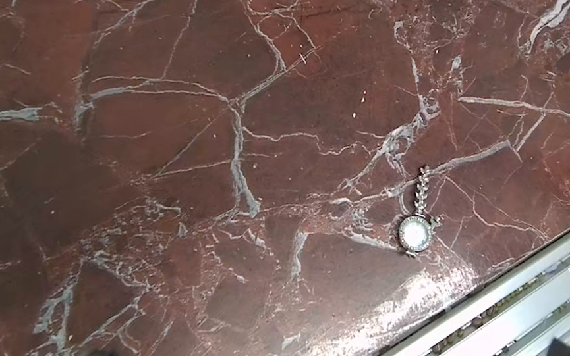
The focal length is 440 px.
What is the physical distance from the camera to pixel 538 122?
1.289ft

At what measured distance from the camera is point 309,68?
13.99 inches

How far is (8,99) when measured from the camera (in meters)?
0.312

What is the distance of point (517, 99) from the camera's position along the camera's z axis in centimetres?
39.3

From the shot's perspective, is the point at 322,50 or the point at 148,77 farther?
the point at 322,50

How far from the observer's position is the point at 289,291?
0.333 metres

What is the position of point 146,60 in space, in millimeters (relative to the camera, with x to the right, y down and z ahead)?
(-100, -83, 332)

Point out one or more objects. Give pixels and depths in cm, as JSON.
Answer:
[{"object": "marble table", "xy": [43, 65], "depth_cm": 31.9}]

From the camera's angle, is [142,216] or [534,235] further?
[534,235]

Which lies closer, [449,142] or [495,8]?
[449,142]

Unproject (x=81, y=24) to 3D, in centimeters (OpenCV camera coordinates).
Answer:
(-14.5, -10.5, 32.6)

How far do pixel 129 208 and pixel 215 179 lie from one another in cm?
5.9

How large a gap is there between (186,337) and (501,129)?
30.4cm

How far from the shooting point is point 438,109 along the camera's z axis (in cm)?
37.4

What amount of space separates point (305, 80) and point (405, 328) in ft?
0.642

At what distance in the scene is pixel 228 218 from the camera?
0.330 meters

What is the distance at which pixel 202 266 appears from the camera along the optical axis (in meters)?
0.323

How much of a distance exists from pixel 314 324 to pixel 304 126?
0.137m
